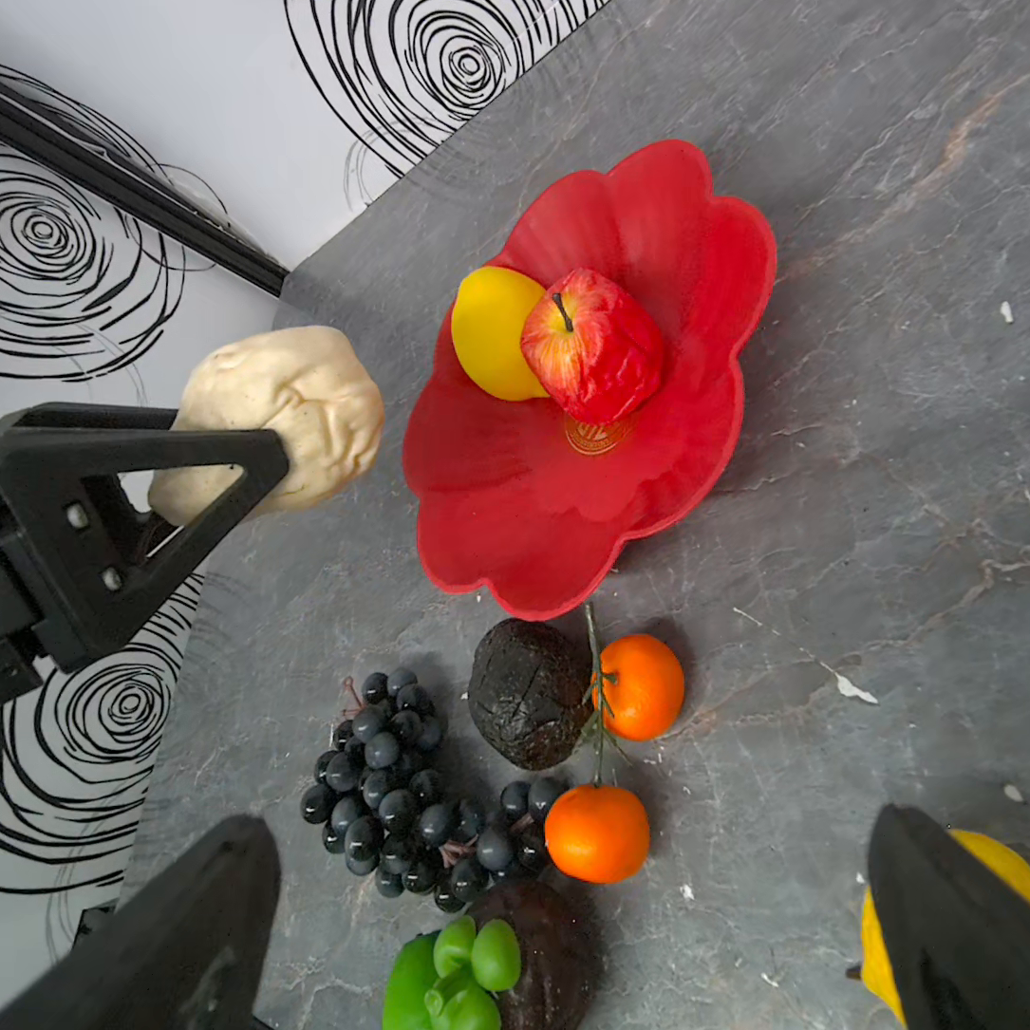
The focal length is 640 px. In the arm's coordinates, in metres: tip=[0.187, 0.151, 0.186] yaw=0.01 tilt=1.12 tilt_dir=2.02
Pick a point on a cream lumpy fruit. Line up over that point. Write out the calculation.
Cream lumpy fruit: at (290, 408)
Going straight down, the gripper lands at: (914, 835)
Offset right in the picture ≈ -0.132 m
Offset up in the picture ≈ 0.130 m
Picture right, in the arm's axes = (cos(yaw), sin(yaw)) = (cos(0.01), sin(0.01)) = (1.000, 0.010)
Picture up, in the arm's axes = (-sin(yaw), cos(yaw)) = (-0.010, 1.000)
Move = offset right × picture right + offset up × picture up = -0.132 × (1.000, 0.010) + 0.130 × (-0.010, 1.000) = (-0.133, 0.129) m
Goal = tip + move = (0.187, 0.151) + (-0.133, 0.129) = (0.054, 0.280) m
Length of the move = √((-0.133)² + 0.129²) = 0.185 m
Already lined up (within 0.02 m)? 0.185 ≥ 0.02, so no
